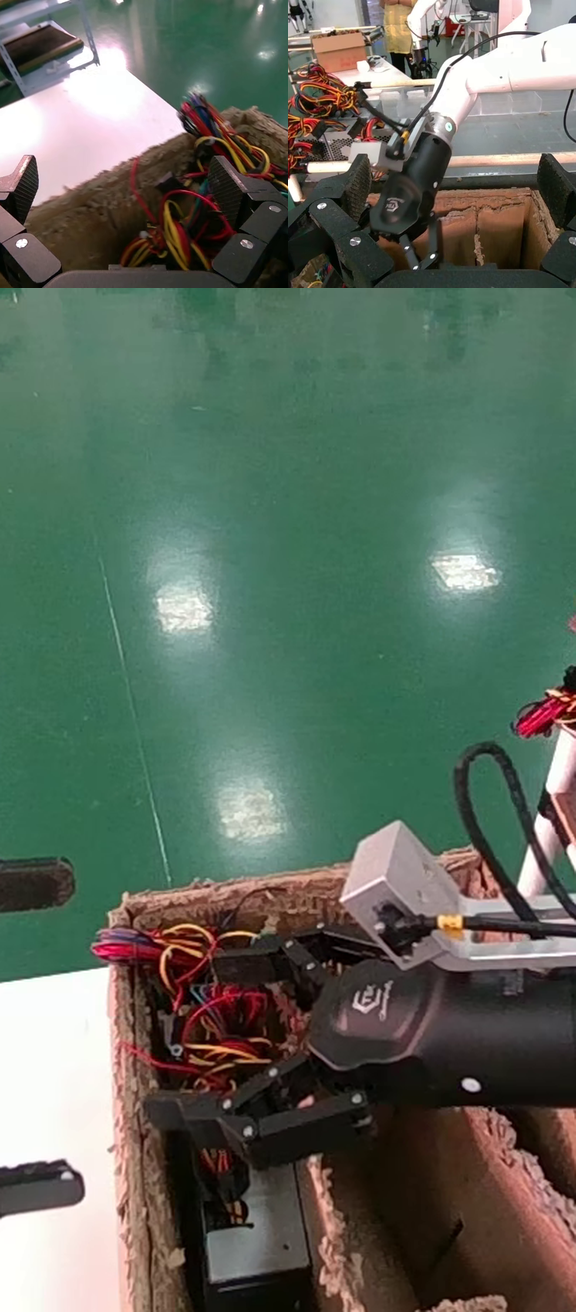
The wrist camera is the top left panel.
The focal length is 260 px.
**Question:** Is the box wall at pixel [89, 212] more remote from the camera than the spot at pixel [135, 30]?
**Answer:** no

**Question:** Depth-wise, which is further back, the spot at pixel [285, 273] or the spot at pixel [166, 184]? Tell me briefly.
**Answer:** That's the spot at pixel [166, 184].

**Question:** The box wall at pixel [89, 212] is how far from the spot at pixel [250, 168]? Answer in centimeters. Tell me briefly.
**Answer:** Around 12.8 centimetres.

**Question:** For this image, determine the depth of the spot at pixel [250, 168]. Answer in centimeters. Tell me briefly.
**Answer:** Looks like 20.5 centimetres.

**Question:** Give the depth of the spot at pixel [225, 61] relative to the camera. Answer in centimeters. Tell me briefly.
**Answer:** About 203.9 centimetres.

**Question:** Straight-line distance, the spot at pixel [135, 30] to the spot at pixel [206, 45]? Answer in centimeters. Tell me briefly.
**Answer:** approx 83.6 centimetres

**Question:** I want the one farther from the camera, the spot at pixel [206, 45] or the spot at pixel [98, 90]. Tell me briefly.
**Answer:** The spot at pixel [206, 45], I'd say.

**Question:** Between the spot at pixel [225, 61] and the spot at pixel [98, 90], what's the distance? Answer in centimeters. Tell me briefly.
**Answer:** 150.6 centimetres

